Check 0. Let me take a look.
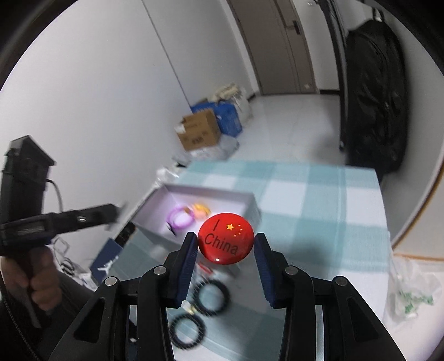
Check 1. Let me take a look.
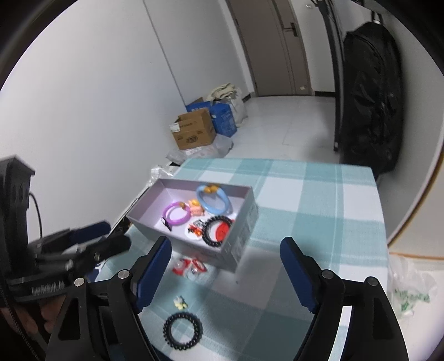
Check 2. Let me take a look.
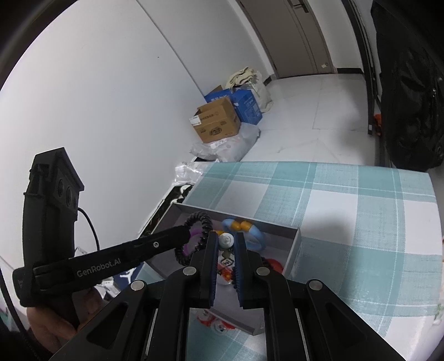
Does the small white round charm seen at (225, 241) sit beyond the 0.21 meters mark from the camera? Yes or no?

No

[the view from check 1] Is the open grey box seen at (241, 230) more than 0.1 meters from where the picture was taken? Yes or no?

Yes

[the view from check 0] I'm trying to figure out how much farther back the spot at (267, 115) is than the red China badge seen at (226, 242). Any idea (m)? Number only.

1.504

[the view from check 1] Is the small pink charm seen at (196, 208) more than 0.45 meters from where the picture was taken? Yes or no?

No

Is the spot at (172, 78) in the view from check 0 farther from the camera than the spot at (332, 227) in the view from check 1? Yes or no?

Yes

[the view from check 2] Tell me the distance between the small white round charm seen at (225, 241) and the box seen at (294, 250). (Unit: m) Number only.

0.060

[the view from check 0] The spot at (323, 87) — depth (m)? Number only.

1.682

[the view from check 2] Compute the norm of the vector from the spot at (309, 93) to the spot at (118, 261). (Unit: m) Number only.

1.806

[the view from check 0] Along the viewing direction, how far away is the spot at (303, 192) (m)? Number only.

0.269

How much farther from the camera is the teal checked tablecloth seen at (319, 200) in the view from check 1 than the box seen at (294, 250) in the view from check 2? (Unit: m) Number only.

0.113

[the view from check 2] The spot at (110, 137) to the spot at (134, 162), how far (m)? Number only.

0.216

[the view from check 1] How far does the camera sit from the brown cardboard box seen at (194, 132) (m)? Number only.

1.100

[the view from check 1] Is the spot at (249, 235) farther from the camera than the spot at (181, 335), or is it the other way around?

spot at (249, 235)

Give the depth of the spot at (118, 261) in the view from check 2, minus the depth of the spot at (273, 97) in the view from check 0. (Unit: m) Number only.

-1.942

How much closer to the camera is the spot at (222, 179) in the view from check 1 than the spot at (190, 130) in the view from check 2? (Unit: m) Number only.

0.792

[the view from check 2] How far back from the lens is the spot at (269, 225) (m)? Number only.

0.156

